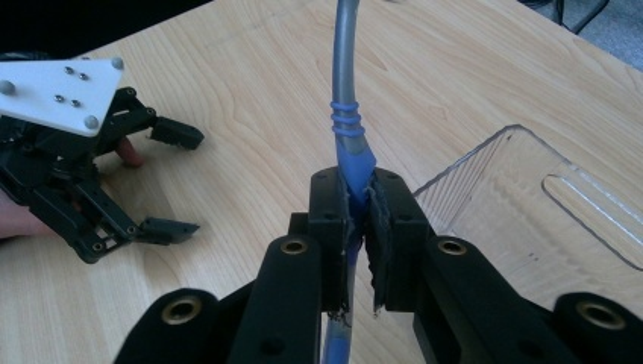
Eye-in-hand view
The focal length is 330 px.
Is the surface at (367,284) nearer to the point the photo was taken from than the surface at (275,105)?
a: Yes b: No
Answer: a
Is the surface at (463,163) nearer to the point the photo was taken from than the surface at (234,34)?
a: No b: Yes
Answer: b
Is the surface at (21,203) nearer to the point the photo was taken from than the surface at (567,314)?
a: Yes b: No
Answer: b
